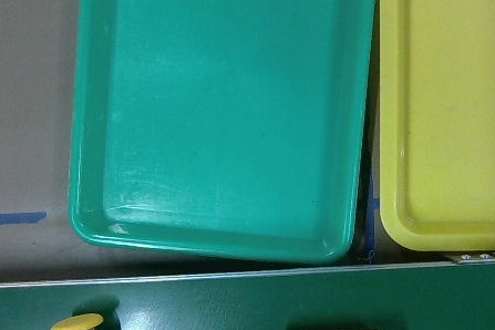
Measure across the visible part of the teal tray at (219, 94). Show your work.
Real span ~ 25.1 cm
Opposite edges: (74, 100), (363, 117)
Span in pixels = sqrt((363 - 74)**2 + (117 - 100)**2) = 289 px
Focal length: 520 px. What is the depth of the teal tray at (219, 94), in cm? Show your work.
Depth = focal length * real span / span in pixels = 520 * 25.1 / 289 = 45.2 cm
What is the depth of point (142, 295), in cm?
41.2
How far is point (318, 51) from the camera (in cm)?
45.8
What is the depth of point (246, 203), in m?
0.470
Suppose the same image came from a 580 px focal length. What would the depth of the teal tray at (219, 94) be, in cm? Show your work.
Depth = focal length * real span / span in pixels = 580 * 25.1 / 289 = 50.4 cm
